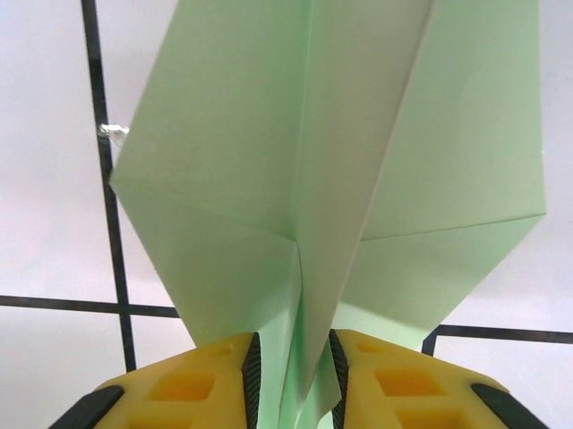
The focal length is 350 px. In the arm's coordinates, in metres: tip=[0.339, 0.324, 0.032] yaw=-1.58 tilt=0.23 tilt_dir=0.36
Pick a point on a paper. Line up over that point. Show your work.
Paper: pixel (329, 167)
Spot straight below the gripper: (295, 340)
Gap right in the picture ≈ 0.009 m
Gap up in the picture ≈ 0.047 m
Picture right, in the arm's axes = (cos(yaw), sin(yaw)) = (cos(-1.58), sin(-1.58)) = (-0.009, -1.000)
Picture up, in the arm's axes = (-sin(yaw), cos(yaw)) = (1.000, -0.009)
Move = gap right × picture right + gap up × picture up = 0.009 × (-0.009, -1.000) + 0.047 × (1.000, -0.009) = (0.047, -0.009) m
New position = tip + move = (0.339, 0.324) + (0.047, -0.009) = (0.386, 0.315) m
Distance to move = √(0.047² + (-0.009)²) = 0.048 m
Lined up already (within 0.02 m)? 0.048 ≥ 0.02, so no
